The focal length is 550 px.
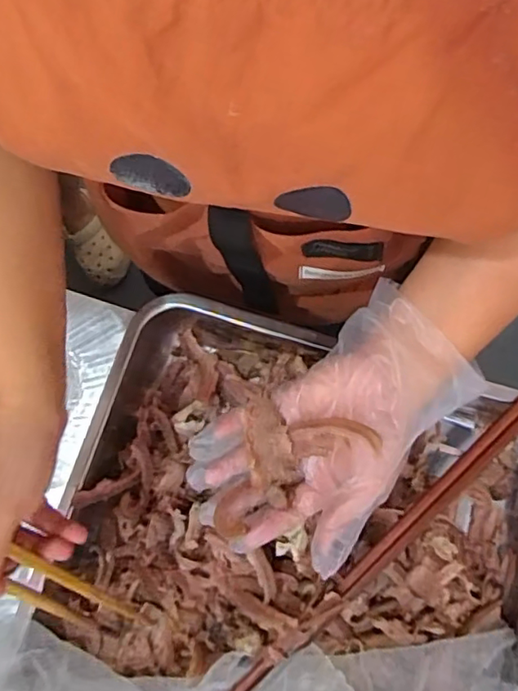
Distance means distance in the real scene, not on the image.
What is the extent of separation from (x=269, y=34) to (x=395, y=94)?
45mm

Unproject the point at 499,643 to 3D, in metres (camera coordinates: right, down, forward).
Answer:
(0.165, 0.196, 0.407)

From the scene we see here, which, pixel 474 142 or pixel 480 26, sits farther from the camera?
pixel 474 142

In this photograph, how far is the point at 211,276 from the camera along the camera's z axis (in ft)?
1.737

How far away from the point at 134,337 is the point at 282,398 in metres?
0.130

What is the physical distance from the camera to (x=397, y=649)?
40.3cm

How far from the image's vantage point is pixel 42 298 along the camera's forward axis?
32.9cm

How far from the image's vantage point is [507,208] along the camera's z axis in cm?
21.4

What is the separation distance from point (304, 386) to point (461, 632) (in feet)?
0.670

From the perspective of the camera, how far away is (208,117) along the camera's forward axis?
189 millimetres

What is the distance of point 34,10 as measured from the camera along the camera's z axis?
0.164 meters

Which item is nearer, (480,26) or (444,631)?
(480,26)

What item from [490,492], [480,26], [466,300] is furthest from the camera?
[490,492]

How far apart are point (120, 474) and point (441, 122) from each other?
364 mm

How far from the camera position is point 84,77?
17.7 centimetres

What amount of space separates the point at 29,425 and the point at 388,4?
28.2 centimetres

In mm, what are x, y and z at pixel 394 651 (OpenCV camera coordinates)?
(91, 197, 403)

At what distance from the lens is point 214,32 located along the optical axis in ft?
0.532

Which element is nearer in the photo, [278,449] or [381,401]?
[381,401]

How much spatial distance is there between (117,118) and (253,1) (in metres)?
0.066

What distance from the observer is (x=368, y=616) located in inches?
15.96

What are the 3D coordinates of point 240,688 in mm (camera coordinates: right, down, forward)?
(-10, 213, 398)

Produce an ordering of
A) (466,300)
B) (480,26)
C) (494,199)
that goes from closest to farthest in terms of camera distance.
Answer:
1. (480,26)
2. (494,199)
3. (466,300)
